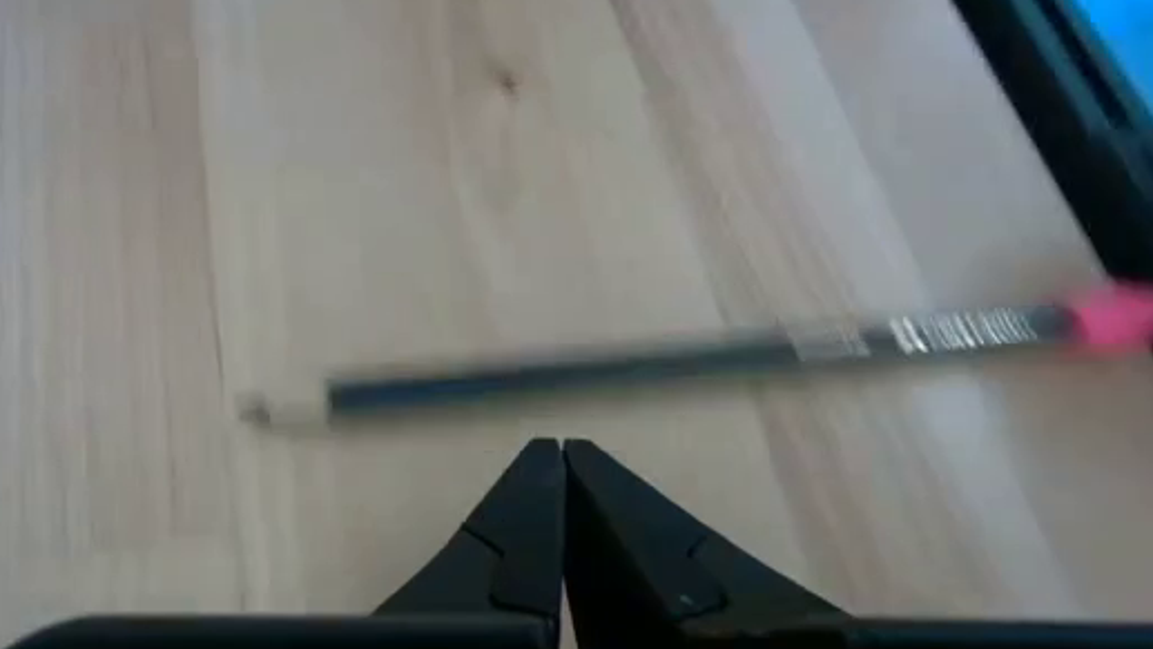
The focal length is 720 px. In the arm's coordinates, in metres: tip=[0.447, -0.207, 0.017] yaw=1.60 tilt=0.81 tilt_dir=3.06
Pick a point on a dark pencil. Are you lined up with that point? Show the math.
Dark pencil: pixel (663, 364)
Going straight down, the gripper lands at: (539, 510)
Gap right in the image ~ 0.024 m
Gap up in the image ~ 0.028 m
Image right, in the arm's axes = (cos(yaw), sin(yaw)) = (cos(1.60), sin(1.60)) = (-0.029, 1.000)
Image up, in the arm's axes = (-sin(yaw), cos(yaw)) = (-1.000, -0.029)
Move = gap right * image right + gap up * image up = 0.024 * (-0.029, 1.000) + 0.028 * (-1.000, -0.029) = (-0.029, 0.023) m
Goal = tip + move = (0.447, -0.207) + (-0.029, 0.023) = (0.418, -0.184) m
Distance to move = sqrt((-0.029)**2 + 0.023**2) = 0.037 m
Lined up (within 0.02 m)? 0.037 >= 0.02, so no
